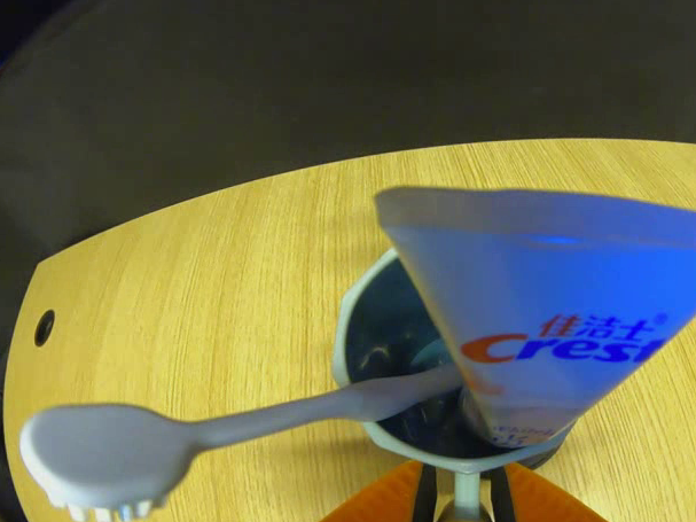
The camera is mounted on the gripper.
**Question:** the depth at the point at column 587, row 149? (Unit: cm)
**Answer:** 33

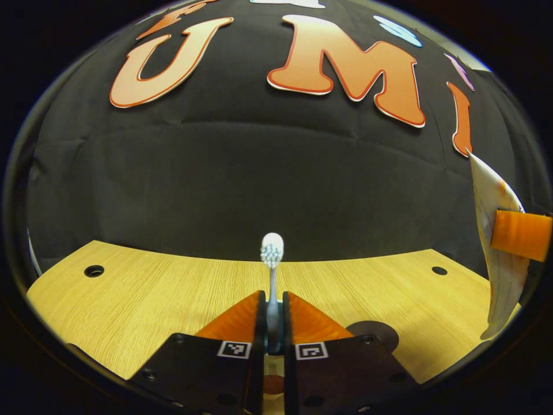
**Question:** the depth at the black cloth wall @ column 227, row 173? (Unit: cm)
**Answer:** 34

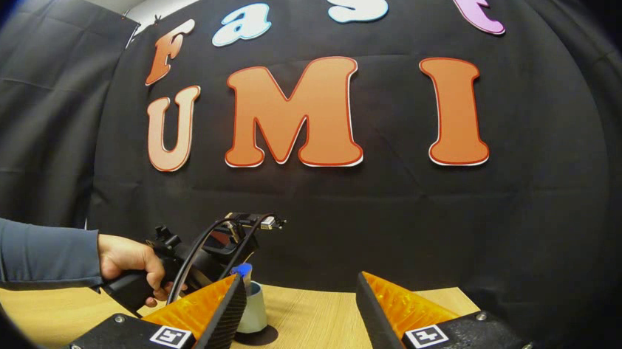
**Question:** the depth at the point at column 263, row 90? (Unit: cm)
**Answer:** 58

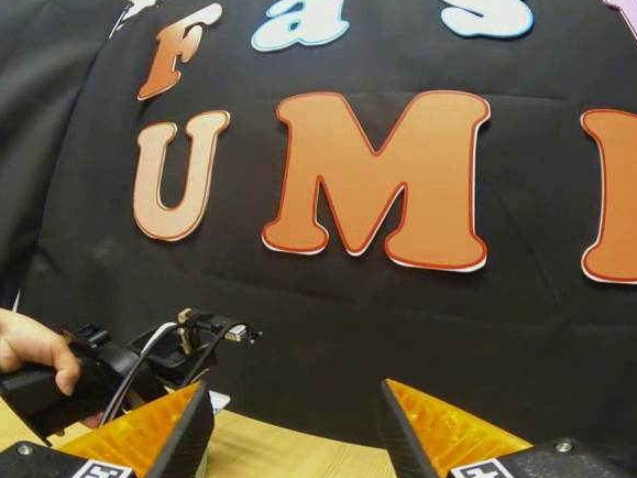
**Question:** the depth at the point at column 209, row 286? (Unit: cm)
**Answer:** 64

